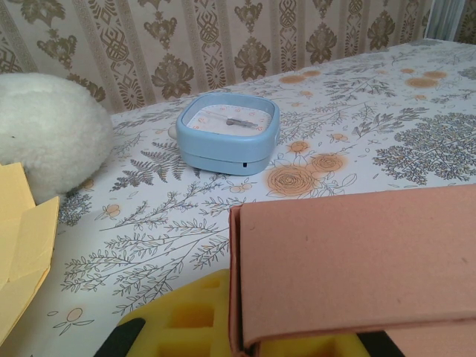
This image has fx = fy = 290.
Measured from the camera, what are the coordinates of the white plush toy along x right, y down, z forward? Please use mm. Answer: (-138, -37, 214)
